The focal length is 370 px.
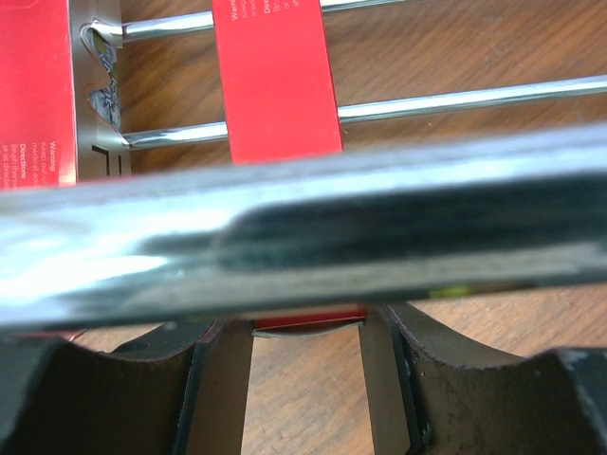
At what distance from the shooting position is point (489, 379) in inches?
1.79

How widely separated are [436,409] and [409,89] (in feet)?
0.618

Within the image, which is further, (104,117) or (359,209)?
(104,117)

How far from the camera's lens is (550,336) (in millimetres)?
204

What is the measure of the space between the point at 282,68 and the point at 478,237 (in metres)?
0.096

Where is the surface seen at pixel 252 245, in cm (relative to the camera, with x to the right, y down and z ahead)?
(-1.0, 0.2, 6.6)

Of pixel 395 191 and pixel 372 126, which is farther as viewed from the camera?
pixel 372 126

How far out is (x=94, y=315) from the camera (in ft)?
0.226

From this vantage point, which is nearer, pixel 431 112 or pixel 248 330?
pixel 248 330

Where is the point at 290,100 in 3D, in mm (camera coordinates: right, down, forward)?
(-7, -47, 131)

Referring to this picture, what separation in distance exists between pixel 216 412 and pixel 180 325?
2.2 cm

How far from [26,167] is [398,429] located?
0.512 feet

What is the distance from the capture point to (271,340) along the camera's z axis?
8.39 inches

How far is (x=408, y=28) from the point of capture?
0.210 m

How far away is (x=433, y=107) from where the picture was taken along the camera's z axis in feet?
0.676

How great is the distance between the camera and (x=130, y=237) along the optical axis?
0.219 ft

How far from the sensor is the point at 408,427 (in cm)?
7.6
